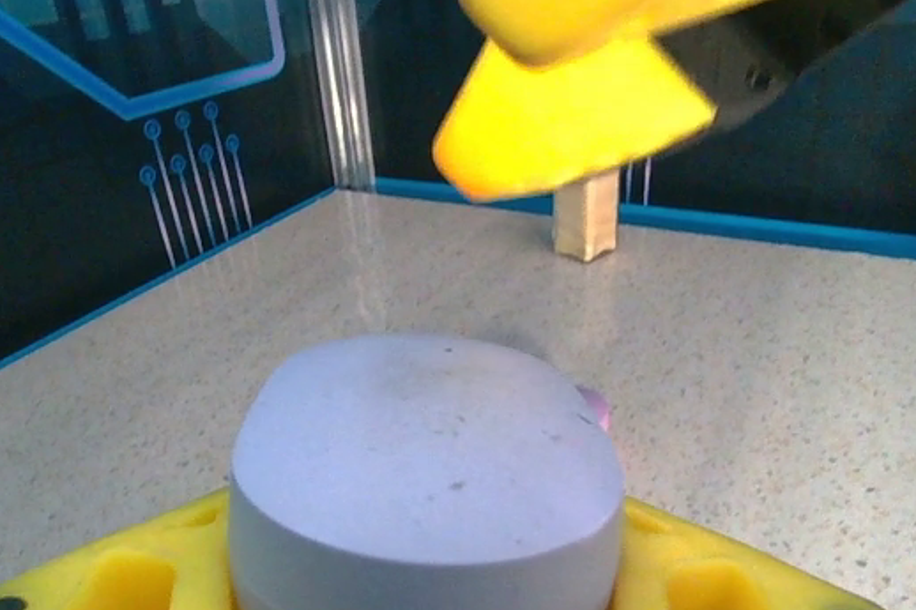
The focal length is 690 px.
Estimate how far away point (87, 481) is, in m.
0.391
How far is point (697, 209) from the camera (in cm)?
68.6
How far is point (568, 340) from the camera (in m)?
0.479
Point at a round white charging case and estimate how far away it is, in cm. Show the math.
Position in the image: (427, 495)
Endpoints: (229, 520), (619, 520)
Size in the image = 619 - 229 = 390 px
Physical size ~ 3.5 cm
Depth = focal length * physical size / size in the image = 690 * 3.5 / 390 = 6.2 cm
